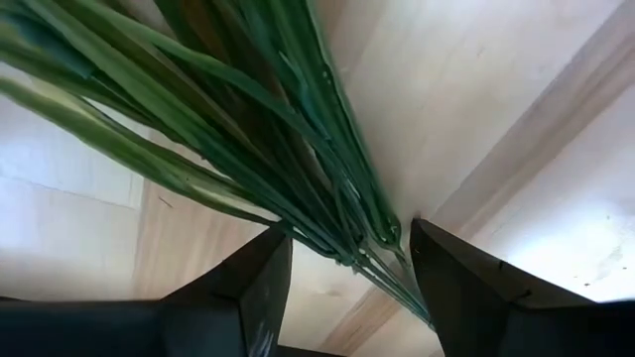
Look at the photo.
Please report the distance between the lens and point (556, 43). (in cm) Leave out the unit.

7.4

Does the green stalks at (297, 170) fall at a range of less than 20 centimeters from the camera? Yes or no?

Yes.

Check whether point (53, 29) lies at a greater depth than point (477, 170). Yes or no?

No.

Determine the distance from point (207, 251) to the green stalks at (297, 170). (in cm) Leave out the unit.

5.4

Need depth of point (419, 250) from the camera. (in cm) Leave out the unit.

9.6

